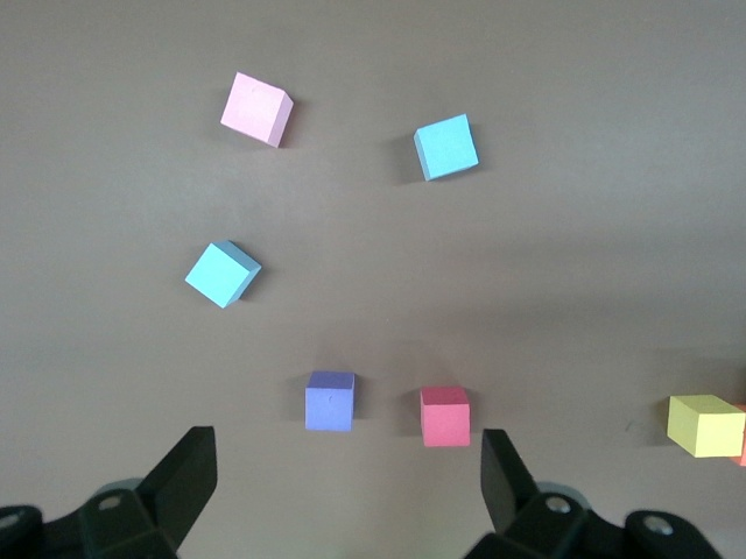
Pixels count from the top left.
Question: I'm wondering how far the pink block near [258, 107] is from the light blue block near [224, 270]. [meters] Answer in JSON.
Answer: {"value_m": 0.201}

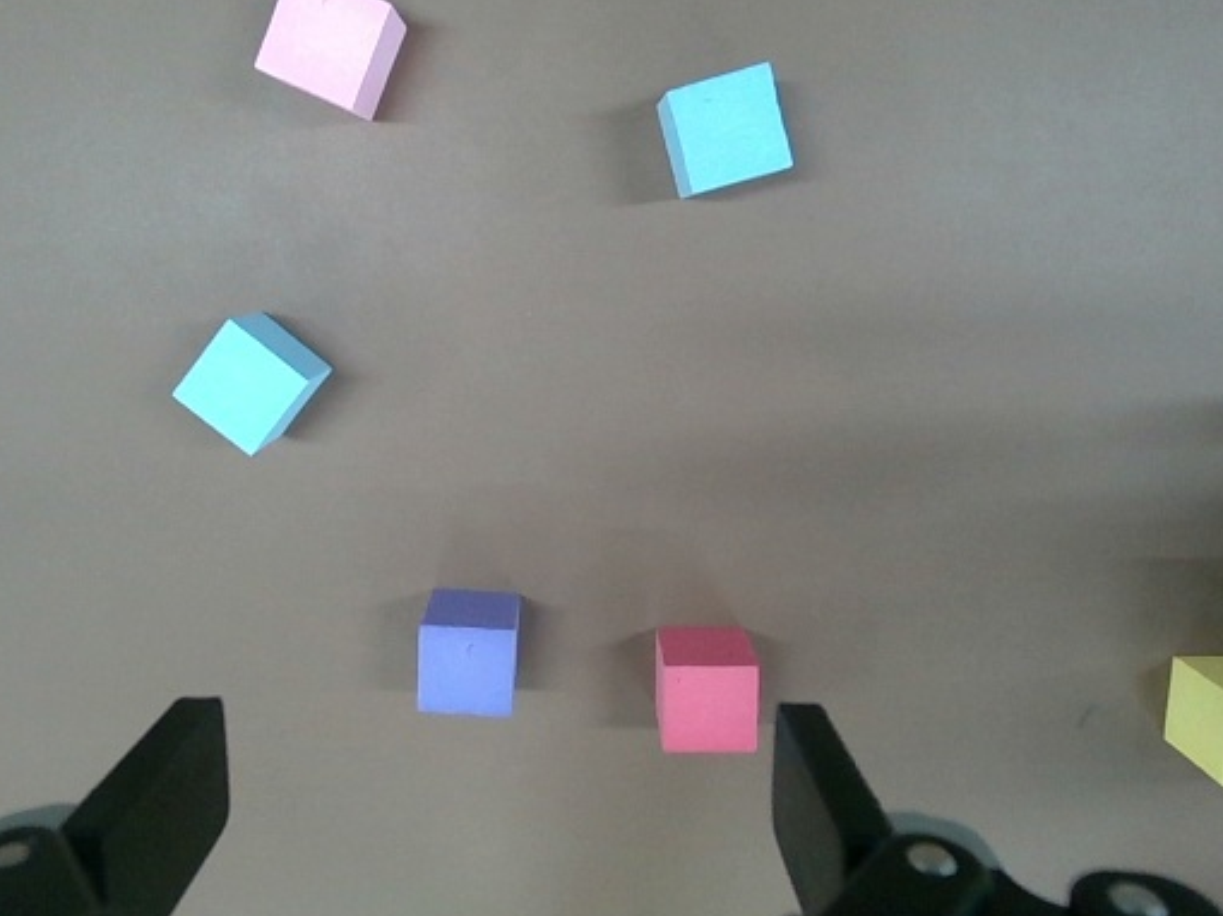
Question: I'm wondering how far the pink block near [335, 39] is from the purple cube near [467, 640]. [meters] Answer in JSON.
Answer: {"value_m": 0.366}

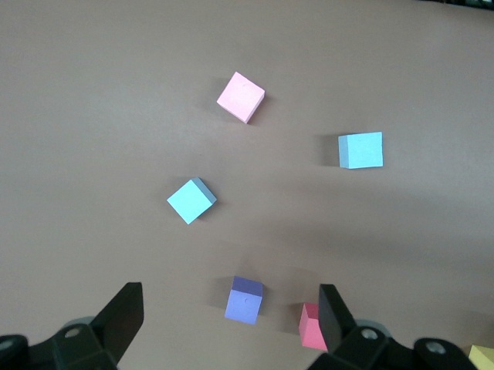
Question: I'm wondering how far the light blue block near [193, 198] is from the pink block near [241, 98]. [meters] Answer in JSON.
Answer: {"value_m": 0.197}

